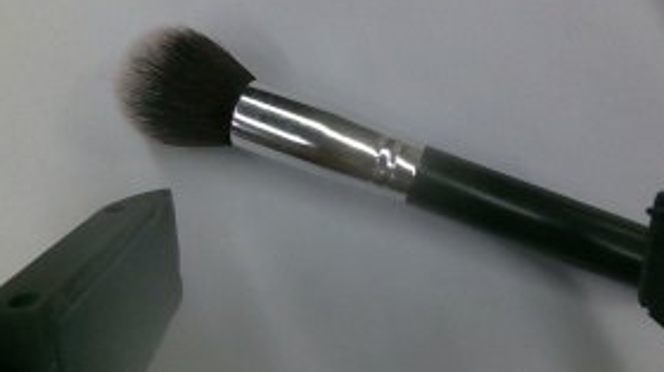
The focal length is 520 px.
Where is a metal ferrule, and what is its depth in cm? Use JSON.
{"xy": [281, 129], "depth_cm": 13.8}
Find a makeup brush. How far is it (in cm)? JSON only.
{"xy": [198, 100], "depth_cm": 13.6}
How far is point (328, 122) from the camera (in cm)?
13.8
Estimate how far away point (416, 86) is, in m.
0.15
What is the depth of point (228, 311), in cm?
15.4
